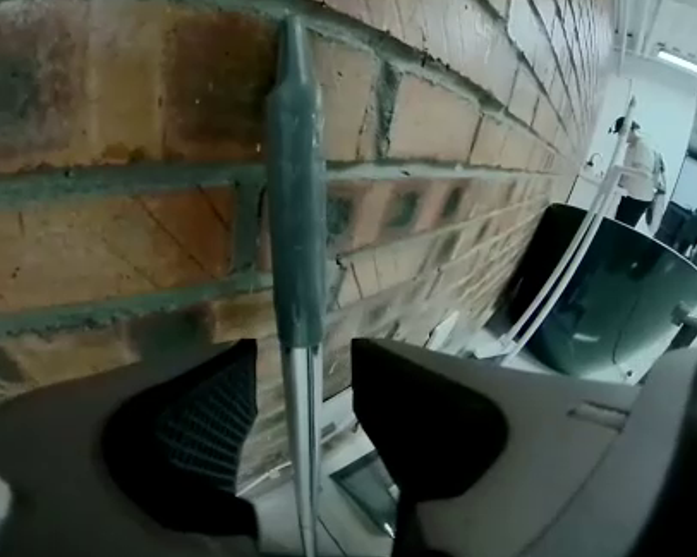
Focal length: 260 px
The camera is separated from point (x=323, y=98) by 8.8 cm.
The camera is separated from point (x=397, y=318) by 30.9 cm.
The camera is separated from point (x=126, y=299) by 8.6 cm.
